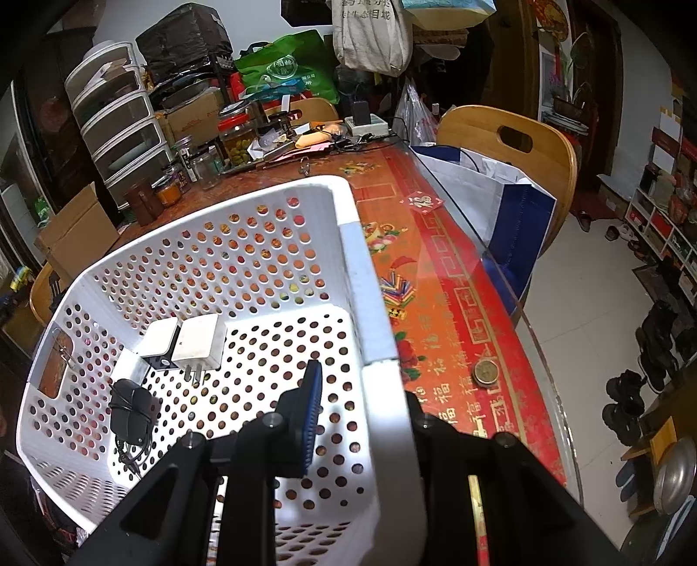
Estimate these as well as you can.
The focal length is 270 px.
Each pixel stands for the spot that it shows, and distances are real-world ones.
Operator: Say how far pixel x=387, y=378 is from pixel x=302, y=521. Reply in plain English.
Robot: Straight-line distance, pixel x=387, y=378 to pixel x=302, y=521: 14.9 cm.
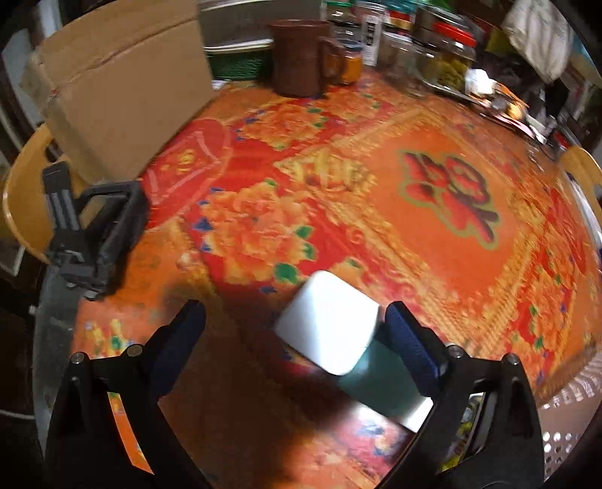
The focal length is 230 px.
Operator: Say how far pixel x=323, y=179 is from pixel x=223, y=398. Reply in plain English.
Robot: Straight-line distance, pixel x=323, y=179 to pixel x=223, y=398: 20.4 cm.
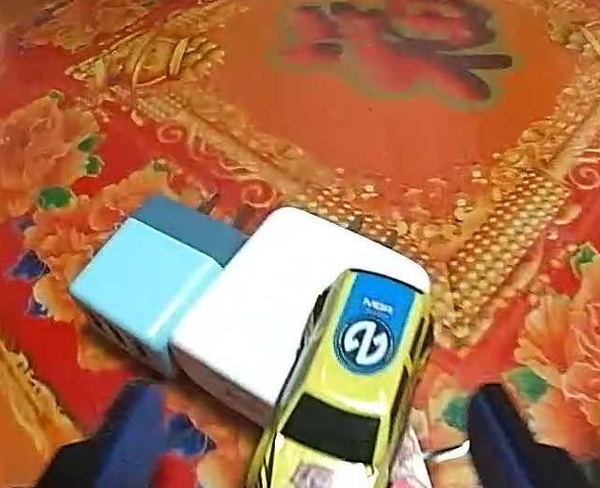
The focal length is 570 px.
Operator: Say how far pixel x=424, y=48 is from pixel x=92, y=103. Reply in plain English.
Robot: Straight-line distance, pixel x=424, y=48 to pixel x=92, y=103: 18.4 cm.
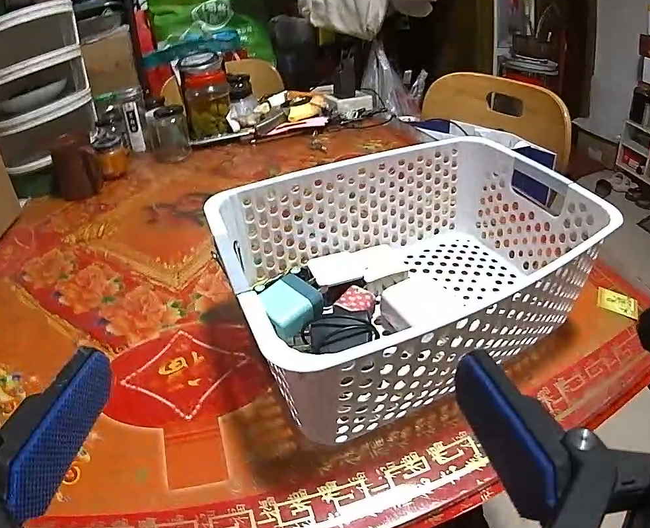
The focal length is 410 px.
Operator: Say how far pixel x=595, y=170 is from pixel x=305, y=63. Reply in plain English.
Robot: Straight-line distance, pixel x=595, y=170 to pixel x=305, y=63: 211.6 cm.
